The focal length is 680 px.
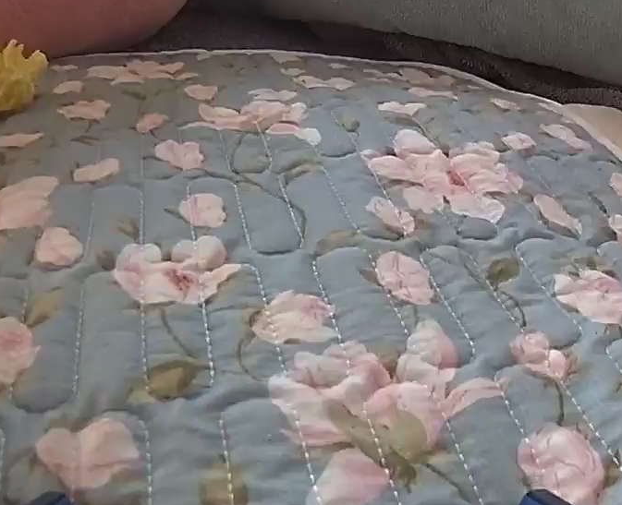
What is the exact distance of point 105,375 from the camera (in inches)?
7.20

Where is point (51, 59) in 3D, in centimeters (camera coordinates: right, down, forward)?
(-19.0, -14.8, 47.3)

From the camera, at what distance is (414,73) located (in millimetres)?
482

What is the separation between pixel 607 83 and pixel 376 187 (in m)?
0.308

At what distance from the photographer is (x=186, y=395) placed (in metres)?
0.179

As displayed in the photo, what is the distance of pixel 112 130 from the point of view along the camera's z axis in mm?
336

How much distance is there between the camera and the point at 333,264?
23.5 centimetres

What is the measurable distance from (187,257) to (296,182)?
0.068m

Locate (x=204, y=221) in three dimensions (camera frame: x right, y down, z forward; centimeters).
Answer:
(-4.0, -1.2, 26.0)

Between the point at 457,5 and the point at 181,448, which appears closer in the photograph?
the point at 181,448

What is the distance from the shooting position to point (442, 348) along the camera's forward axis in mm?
200

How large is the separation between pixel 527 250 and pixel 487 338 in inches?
2.37

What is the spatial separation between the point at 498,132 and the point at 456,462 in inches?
8.69

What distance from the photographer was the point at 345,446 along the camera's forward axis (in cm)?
16.5

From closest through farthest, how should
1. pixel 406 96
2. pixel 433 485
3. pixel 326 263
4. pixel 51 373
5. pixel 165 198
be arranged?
1. pixel 433 485
2. pixel 51 373
3. pixel 326 263
4. pixel 165 198
5. pixel 406 96

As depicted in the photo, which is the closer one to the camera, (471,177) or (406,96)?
(471,177)

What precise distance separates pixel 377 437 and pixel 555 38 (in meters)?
0.416

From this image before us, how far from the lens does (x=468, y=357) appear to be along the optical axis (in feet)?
0.643

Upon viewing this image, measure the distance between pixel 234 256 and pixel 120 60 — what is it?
290 mm

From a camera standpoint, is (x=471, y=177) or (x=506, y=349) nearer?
(x=506, y=349)

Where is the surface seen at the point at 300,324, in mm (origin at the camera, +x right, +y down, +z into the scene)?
(-3, 22, 208)

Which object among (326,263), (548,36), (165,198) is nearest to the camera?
(326,263)

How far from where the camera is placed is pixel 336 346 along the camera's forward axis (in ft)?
0.652
